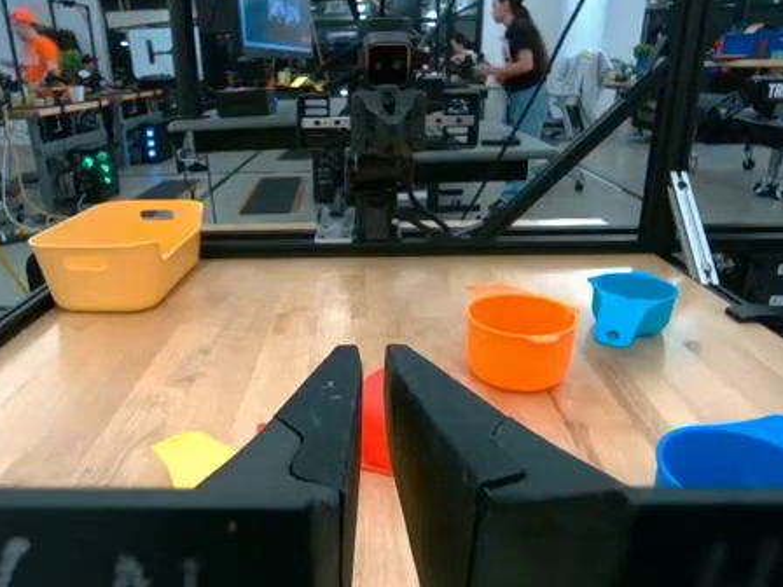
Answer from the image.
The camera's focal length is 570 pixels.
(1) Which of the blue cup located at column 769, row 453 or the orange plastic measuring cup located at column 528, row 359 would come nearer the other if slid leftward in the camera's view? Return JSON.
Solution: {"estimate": "the blue cup"}
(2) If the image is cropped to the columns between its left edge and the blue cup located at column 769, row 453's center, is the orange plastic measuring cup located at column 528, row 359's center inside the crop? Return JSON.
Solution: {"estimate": "yes"}
